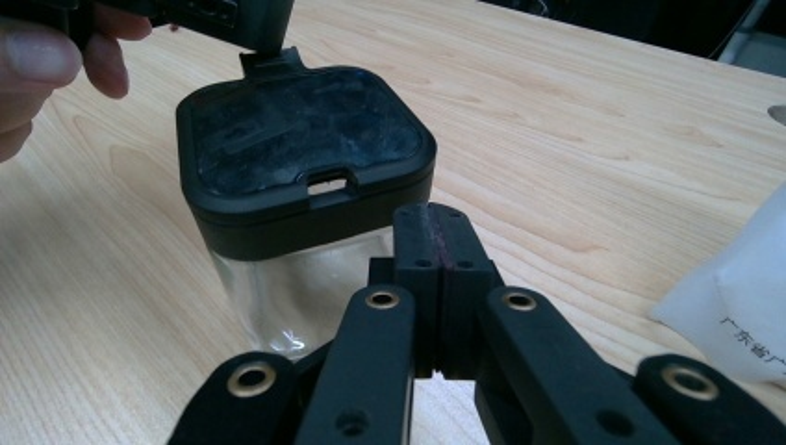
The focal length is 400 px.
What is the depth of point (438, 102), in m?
0.32
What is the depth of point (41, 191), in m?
0.23
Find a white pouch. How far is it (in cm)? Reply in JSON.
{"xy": [723, 306], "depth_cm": 15.3}
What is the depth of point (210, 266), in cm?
19.6
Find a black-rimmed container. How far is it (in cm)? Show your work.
Location: (310, 149)
Edges: (206, 240), (427, 130)
Span in pixels = sqrt((427 - 206)^2 + (240 - 130)^2) = 247 px
True span: about 7.1 cm
Distance = focal length * true span / span in pixels = 400 * 7.1 / 247 = 11.5 cm
